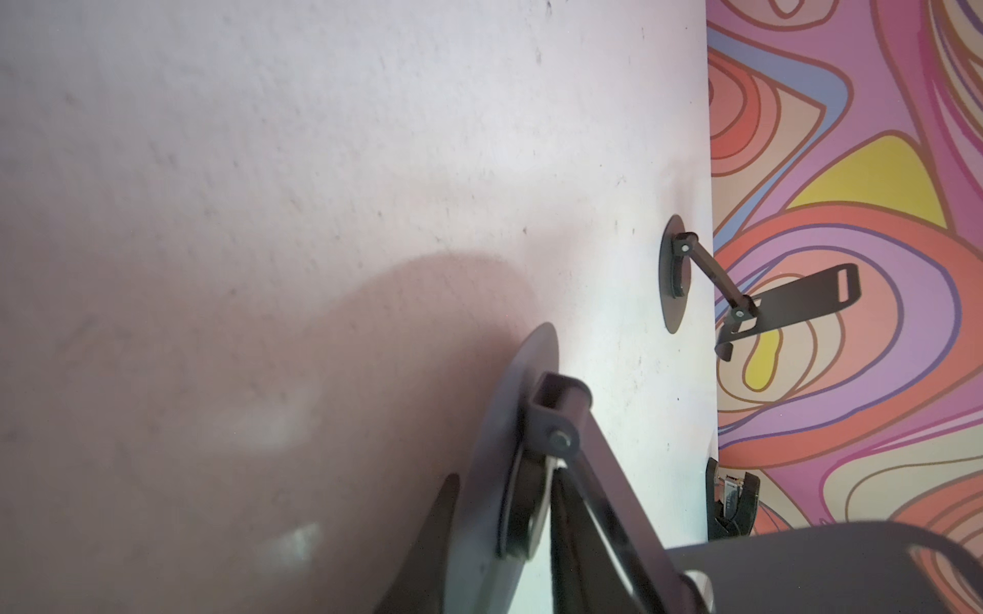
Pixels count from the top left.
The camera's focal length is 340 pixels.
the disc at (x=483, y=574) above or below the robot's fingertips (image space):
below
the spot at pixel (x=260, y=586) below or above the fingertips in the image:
below
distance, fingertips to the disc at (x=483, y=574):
2 cm
